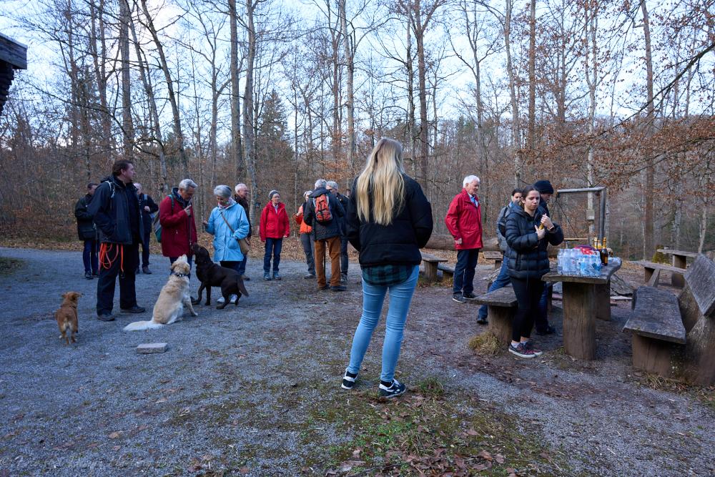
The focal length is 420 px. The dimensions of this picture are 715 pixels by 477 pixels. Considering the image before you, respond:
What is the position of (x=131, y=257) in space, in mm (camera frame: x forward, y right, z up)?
(5812, -3087, -264)

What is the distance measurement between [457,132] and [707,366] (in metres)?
26.9

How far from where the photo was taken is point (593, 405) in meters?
3.47

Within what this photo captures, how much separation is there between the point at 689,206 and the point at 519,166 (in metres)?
15.2

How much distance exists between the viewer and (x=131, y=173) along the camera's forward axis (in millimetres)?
5734

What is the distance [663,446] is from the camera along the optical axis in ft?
9.46

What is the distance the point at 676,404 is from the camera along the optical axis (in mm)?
3529

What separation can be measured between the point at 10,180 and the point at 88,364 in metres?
20.9

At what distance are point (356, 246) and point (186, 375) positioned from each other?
202 cm

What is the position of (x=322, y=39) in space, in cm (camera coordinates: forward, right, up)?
(2041, -170, 955)

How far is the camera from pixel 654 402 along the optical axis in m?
3.57

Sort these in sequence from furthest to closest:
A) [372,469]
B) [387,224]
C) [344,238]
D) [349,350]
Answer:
[344,238] → [349,350] → [387,224] → [372,469]

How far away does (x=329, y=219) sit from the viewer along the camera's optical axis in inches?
298

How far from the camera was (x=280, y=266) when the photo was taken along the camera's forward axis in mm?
11305

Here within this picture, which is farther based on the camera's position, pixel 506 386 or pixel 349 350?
pixel 349 350

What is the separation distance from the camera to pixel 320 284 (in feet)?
26.2

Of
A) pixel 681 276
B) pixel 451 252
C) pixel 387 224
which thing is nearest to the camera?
pixel 387 224

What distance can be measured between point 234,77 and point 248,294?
13578 millimetres

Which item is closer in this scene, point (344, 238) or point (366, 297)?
point (366, 297)

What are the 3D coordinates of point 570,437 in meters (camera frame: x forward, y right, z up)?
(2.94, 1.47, -1.38)

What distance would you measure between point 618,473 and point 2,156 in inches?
1003

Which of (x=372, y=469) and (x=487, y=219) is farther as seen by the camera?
(x=487, y=219)

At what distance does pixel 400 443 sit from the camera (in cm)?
274
